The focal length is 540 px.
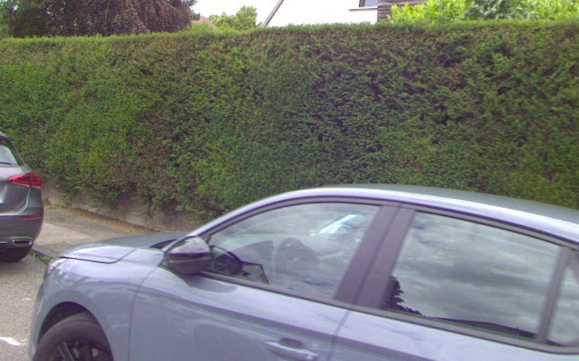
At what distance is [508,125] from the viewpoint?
4.60 meters

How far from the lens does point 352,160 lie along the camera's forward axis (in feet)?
18.3

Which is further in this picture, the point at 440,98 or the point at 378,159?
the point at 378,159

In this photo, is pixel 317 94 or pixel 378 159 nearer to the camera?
pixel 378 159

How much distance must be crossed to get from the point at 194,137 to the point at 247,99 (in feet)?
3.14

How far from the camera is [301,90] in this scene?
5870 millimetres

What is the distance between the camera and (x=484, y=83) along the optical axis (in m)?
4.73

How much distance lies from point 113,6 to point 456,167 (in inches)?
805

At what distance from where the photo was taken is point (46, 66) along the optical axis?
9116mm

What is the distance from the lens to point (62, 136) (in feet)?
28.6

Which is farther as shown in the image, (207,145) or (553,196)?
(207,145)

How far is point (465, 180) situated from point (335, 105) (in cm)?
158

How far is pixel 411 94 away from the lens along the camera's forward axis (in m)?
5.34

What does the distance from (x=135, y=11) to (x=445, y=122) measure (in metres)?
19.1

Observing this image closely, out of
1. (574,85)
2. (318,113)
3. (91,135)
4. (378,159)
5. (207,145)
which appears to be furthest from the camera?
(91,135)

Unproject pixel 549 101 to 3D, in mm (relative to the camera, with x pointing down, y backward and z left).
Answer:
(-648, -4433, -2222)

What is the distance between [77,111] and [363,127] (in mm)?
4995

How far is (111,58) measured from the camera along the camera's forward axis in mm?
8065

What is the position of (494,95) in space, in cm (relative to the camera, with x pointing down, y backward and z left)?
(-73, -466, -182)

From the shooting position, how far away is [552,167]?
437cm

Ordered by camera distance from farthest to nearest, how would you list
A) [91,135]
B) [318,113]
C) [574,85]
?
1. [91,135]
2. [318,113]
3. [574,85]

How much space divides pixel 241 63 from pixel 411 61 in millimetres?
2192

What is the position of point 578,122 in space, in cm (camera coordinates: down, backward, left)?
(-46, -426, -237)
